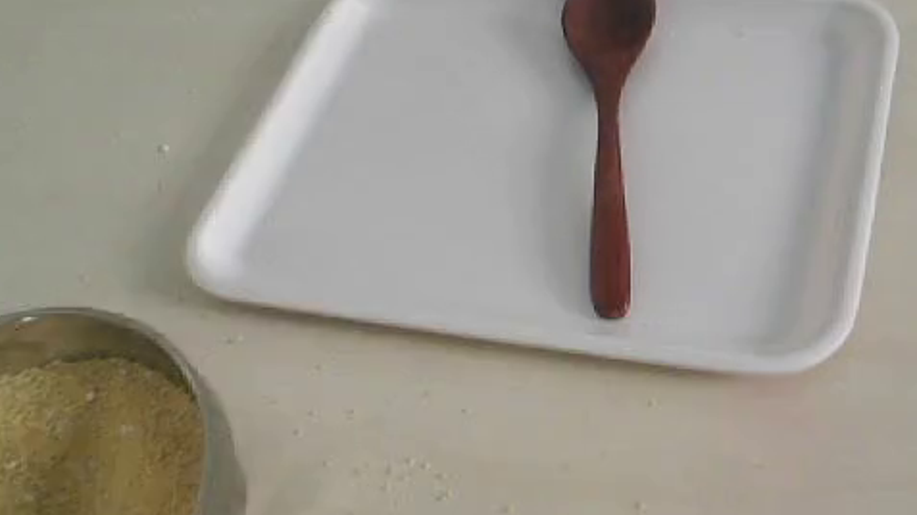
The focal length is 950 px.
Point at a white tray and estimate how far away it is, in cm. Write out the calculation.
Location: (410, 183)
Edge pixels: (265, 113), (873, 194)
Span in the image = √((873 - 265)² + (194 - 113)²) = 613 px
True span ≈ 26.1 cm
Distance = focal length · true span / span in the image = 950 · 26.1 / 613 = 40.4 cm
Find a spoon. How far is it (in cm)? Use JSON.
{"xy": [610, 0], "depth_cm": 42.0}
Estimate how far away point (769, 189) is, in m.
0.368
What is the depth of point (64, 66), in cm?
48.0
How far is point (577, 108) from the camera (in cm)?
40.6
